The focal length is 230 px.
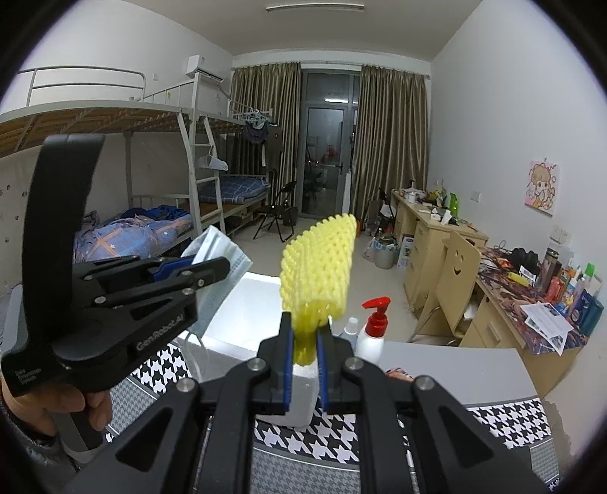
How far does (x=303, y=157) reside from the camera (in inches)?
143.28

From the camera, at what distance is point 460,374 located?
0.362 m

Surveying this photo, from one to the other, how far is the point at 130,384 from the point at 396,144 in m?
3.849

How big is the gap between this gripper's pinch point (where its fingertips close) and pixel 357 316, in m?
1.690

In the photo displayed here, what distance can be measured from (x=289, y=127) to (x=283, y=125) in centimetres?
9.6

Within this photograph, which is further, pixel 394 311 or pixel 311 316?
pixel 394 311

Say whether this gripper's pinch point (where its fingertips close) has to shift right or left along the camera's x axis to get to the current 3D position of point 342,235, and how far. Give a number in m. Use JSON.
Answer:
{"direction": "right", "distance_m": 0.024}

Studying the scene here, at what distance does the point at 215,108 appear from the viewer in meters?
3.035

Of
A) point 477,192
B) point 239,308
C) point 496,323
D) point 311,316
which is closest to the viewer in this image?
point 311,316

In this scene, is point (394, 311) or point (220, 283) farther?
point (394, 311)

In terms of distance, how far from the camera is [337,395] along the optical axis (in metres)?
0.069

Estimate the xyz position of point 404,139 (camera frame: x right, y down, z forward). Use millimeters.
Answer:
(1557, -1842, 3021)

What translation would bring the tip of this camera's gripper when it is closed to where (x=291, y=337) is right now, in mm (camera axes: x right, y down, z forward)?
(-6, -2, -32)

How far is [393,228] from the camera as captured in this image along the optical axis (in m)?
2.856

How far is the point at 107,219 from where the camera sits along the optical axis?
171.3cm

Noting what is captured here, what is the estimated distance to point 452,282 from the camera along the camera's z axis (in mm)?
1019

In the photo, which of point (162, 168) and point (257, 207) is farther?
point (257, 207)

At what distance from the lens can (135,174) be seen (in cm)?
196.6

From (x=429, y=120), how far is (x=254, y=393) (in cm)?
409.4

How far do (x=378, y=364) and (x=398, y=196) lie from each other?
8.975 feet

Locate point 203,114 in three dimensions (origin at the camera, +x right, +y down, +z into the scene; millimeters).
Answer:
(-880, -1255, 1610)

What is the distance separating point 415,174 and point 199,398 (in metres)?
3.850

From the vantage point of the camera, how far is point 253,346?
0.406m

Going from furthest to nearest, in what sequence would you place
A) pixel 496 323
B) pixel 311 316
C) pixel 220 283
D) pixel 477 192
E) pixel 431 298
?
pixel 477 192 > pixel 431 298 > pixel 496 323 > pixel 220 283 > pixel 311 316

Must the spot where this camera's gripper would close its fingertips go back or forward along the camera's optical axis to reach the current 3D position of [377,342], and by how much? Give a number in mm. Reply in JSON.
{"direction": "forward", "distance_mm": 148}

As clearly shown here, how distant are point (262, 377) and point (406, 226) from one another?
2.615 meters

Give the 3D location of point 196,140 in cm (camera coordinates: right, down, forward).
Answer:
(-162.2, -177.8, 291.4)
